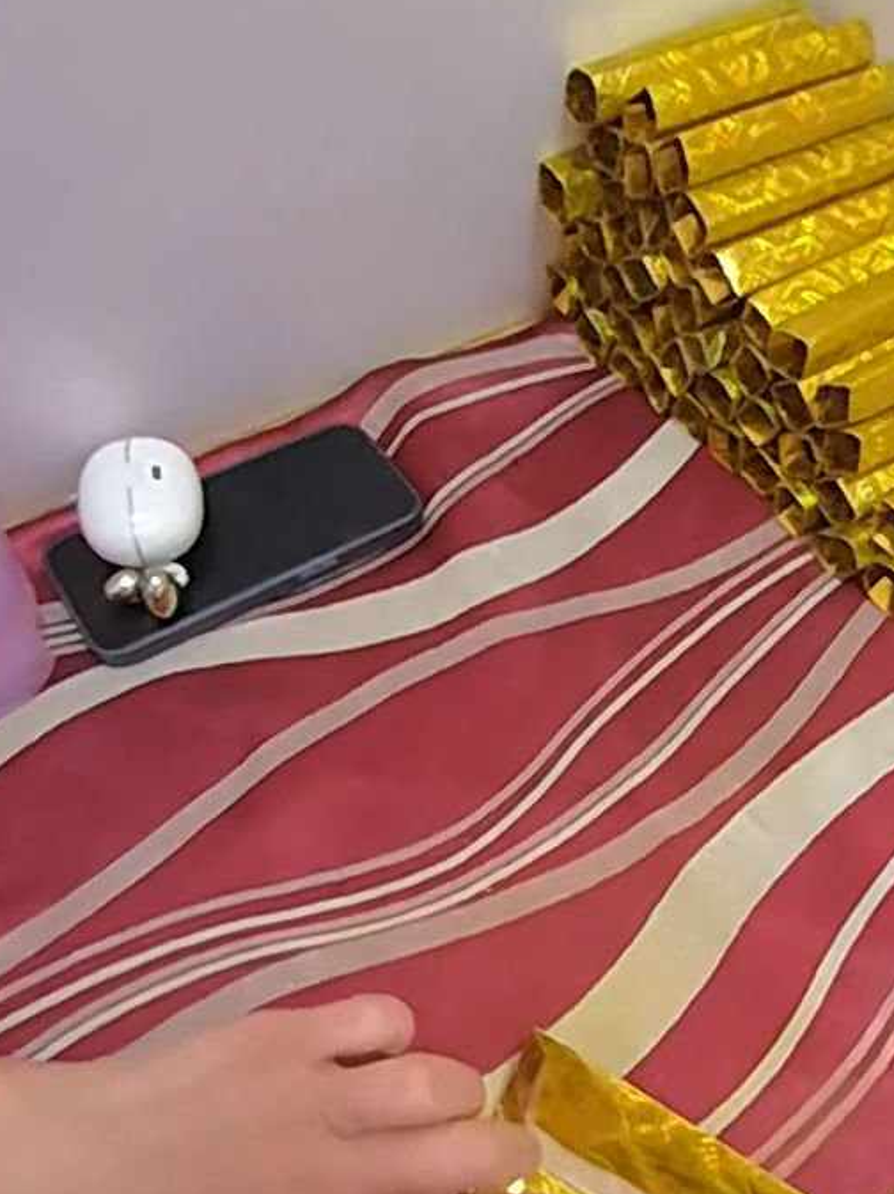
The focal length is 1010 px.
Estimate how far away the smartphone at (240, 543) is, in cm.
43.1
